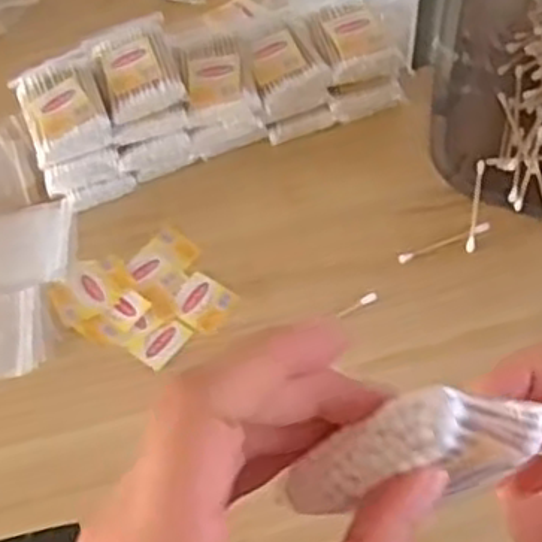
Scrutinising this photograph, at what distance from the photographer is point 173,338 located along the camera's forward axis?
0.646 metres

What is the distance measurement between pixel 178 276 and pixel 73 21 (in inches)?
11.56

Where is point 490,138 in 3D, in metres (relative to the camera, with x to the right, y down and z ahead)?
(0.164, -0.100, 0.706)

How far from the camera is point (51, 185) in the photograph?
2.263ft

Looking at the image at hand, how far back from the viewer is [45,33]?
32.31 inches

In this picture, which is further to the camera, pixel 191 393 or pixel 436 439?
pixel 436 439

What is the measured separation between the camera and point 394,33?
0.710 metres

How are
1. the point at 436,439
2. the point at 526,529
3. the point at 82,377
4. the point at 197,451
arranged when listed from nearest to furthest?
1. the point at 197,451
2. the point at 436,439
3. the point at 526,529
4. the point at 82,377

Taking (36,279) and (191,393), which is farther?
(36,279)

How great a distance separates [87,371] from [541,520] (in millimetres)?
408

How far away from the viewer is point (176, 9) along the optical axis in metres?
0.810

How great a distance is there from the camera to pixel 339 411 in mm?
252

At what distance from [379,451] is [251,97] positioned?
18.57 inches

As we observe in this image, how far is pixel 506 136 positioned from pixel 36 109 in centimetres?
34.9

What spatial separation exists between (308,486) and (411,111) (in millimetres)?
516

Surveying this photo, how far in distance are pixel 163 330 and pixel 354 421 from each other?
0.405 m

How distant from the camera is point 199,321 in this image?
65.2cm

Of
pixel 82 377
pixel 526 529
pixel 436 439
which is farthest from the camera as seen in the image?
pixel 82 377

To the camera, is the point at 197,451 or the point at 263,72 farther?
the point at 263,72

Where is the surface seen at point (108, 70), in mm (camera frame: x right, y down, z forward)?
(-121, -148, 687)

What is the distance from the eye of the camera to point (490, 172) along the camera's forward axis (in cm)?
69.4

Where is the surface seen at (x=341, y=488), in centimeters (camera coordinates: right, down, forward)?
(1.9, 5.9, 25.3)

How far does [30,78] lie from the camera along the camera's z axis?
678mm
